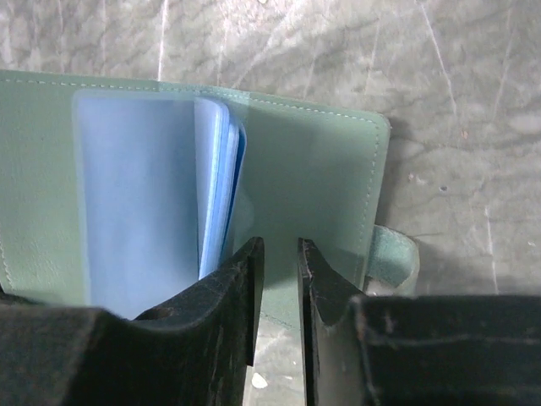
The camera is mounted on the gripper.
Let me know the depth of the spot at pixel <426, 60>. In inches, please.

The depth is 4.4in.

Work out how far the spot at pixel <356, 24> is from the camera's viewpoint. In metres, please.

0.121m from the camera.

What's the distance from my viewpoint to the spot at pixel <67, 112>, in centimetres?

Looks like 12.5cm.

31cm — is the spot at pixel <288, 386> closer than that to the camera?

yes

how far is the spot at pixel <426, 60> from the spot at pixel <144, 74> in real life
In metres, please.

roughly 0.128m

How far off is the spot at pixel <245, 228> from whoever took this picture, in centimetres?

16.2cm.

